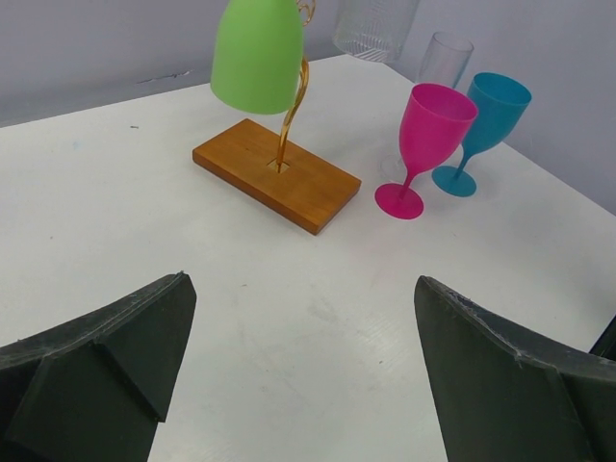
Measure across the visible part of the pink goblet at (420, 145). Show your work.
Physical size ≈ 18.2 cm
Opposite edges: (383, 210), (452, 89)
Apparent size = √((452 - 383)² + (210 - 89)²) = 139 px
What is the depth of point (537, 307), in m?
0.529
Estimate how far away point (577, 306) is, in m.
0.544
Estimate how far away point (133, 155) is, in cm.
57.4
